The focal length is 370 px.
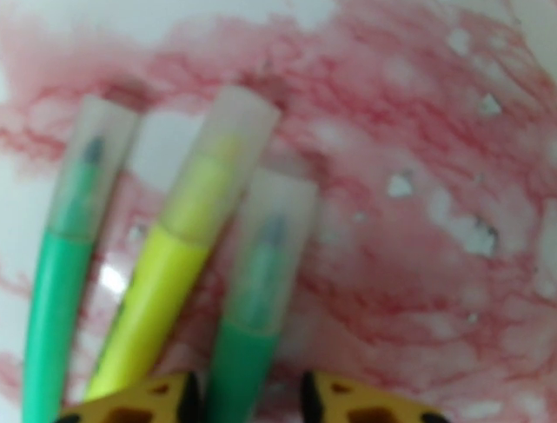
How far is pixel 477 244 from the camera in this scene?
0.088 m

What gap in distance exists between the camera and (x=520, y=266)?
0.089 metres

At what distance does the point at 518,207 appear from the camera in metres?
0.087

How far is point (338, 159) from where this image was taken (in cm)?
8.7

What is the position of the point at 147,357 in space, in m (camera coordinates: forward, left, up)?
(0.083, 0.033, -0.037)

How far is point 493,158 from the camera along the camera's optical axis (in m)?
0.086

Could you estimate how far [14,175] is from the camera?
3.55 inches

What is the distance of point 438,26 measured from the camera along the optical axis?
8.2 centimetres

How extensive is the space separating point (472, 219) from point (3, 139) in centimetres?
14.3

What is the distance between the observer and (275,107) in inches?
3.38

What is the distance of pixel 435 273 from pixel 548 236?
4.4 cm

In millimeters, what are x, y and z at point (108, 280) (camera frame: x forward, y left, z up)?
(93, 48, -20)

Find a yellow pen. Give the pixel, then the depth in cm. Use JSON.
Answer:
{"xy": [152, 295], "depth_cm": 7.9}

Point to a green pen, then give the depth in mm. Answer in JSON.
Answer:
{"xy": [55, 308], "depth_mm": 83}

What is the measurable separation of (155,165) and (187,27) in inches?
1.49

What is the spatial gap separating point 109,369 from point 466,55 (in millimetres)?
129
